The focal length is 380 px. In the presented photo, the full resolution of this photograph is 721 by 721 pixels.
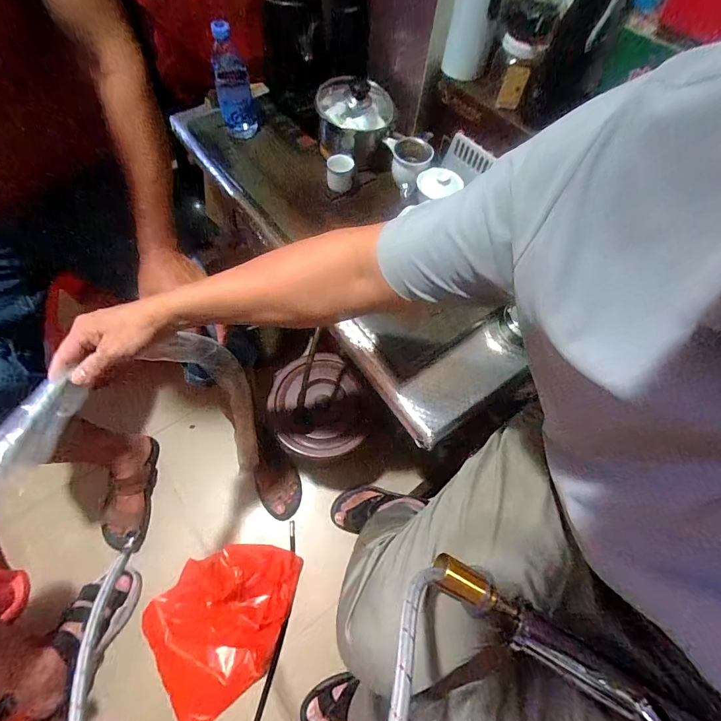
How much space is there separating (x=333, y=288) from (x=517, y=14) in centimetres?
55.6

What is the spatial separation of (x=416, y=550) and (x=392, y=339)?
30.8 cm

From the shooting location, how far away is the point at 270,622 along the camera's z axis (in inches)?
31.42

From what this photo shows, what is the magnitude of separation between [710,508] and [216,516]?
1.017 m

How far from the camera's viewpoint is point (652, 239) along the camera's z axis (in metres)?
0.208

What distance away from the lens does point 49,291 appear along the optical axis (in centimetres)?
62.7

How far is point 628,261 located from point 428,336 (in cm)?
41.6

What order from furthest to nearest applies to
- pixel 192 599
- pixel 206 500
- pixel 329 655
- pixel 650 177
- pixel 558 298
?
pixel 206 500 > pixel 329 655 > pixel 192 599 > pixel 558 298 > pixel 650 177

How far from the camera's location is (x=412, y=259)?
332 millimetres

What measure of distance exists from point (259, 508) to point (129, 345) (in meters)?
0.732

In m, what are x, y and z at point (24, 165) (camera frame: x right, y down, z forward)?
(-0.517, -0.300, 0.574)

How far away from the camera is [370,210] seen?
2.561ft

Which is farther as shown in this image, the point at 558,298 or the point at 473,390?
the point at 473,390

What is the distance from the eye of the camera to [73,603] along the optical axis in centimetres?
81.9

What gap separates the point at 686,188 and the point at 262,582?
95.3cm

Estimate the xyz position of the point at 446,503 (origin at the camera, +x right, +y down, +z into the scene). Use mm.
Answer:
(109, 181, 491)

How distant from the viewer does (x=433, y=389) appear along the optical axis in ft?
2.080

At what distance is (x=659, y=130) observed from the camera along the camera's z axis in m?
0.195

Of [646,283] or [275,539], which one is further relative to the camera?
[275,539]

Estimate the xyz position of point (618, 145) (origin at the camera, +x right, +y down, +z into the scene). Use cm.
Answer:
(13.7, -11.5, 20.7)

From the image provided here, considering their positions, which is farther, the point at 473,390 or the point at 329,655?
the point at 329,655

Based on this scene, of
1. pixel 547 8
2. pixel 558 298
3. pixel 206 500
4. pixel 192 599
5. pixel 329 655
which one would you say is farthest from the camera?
pixel 206 500

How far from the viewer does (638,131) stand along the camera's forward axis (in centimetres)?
20.1
